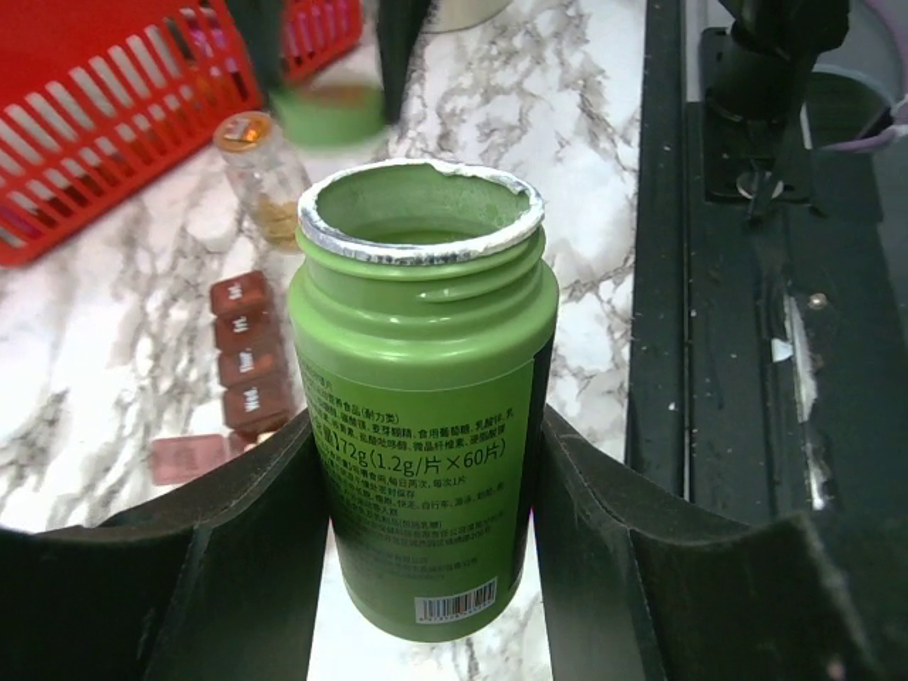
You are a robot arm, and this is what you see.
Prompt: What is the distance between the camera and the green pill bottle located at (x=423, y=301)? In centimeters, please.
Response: 8.2cm.

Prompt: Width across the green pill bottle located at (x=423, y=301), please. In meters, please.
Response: 0.044m.

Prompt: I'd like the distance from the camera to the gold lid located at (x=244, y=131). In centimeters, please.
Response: 35.0cm.

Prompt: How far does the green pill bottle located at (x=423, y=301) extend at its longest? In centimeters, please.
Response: 10.4cm.

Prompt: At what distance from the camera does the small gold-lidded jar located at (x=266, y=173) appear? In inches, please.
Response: 14.1in.

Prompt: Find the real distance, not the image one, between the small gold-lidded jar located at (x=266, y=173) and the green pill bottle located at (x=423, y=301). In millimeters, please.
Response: 319mm.

